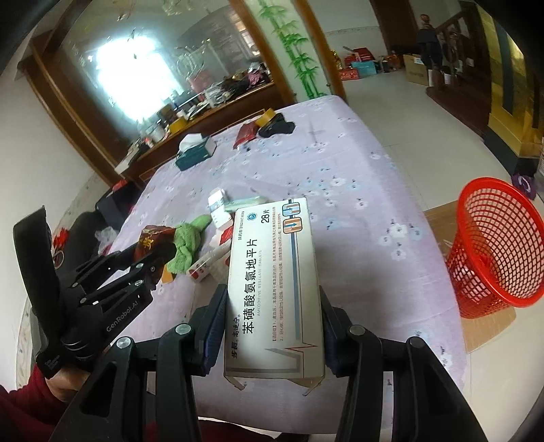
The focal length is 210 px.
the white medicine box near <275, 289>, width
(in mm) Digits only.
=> 46
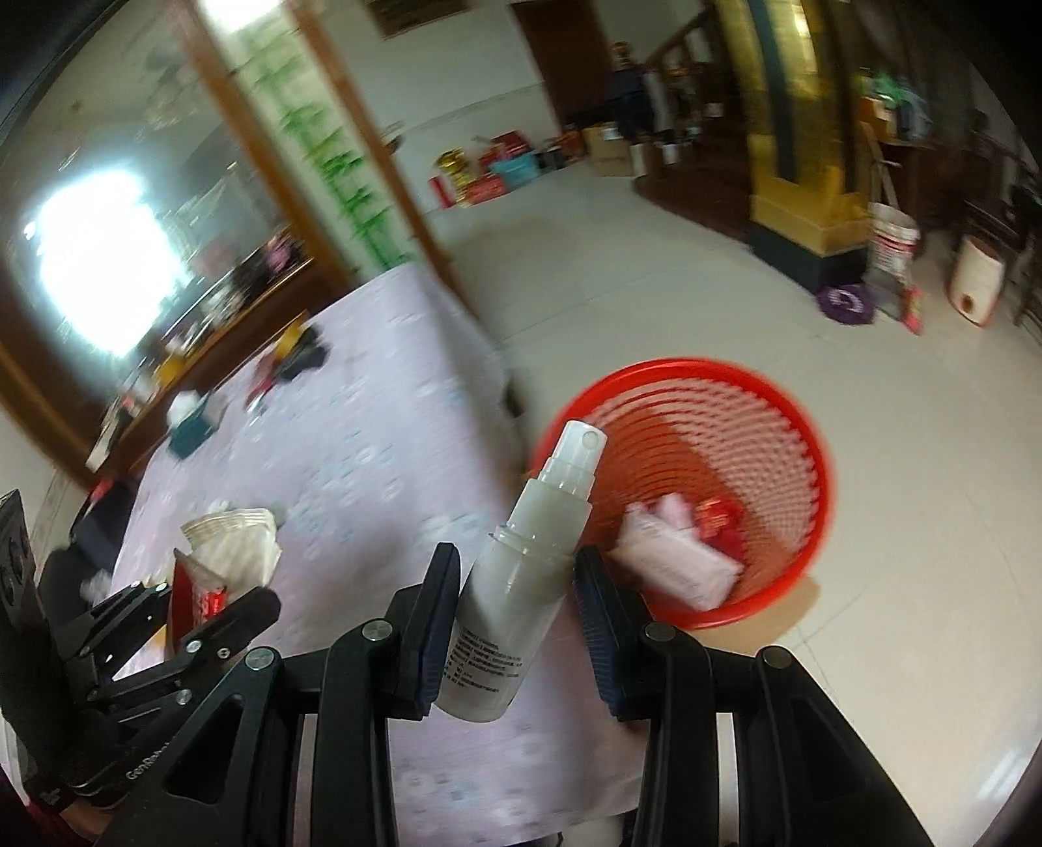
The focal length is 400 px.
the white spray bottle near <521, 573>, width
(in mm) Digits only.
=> 28
